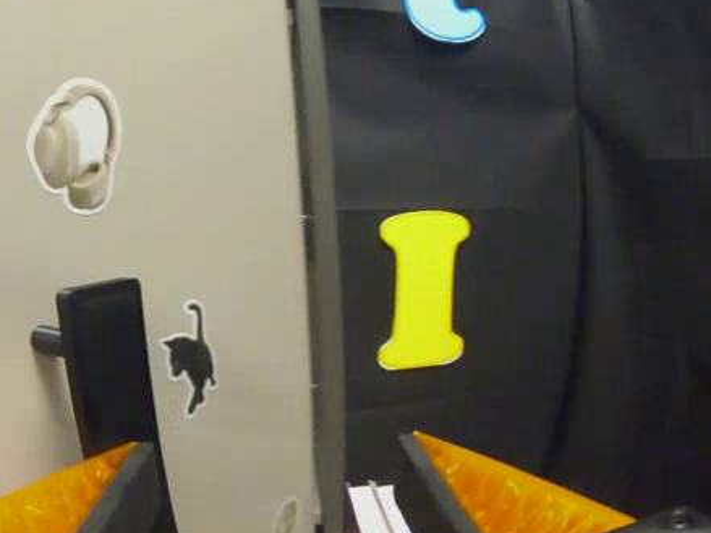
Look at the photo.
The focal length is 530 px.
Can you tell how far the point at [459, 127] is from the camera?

94.0 cm

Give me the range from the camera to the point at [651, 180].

85.2 cm

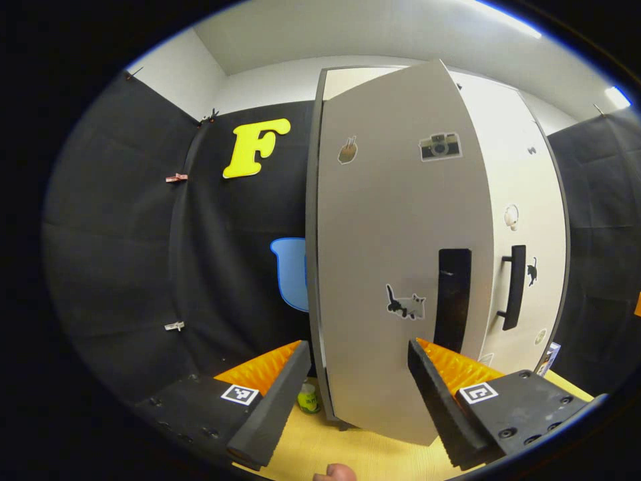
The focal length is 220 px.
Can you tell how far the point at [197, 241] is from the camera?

81.1 cm

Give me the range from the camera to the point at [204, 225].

82.1 cm

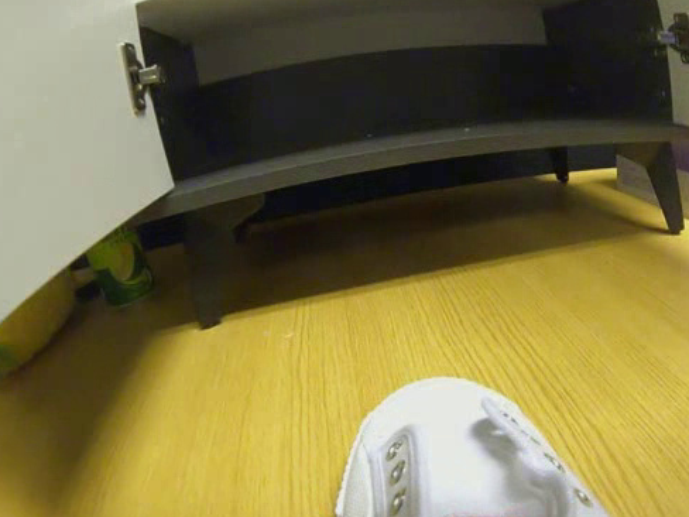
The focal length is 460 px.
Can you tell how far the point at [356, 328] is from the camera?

32.0 cm

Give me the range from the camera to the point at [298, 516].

16.9 cm

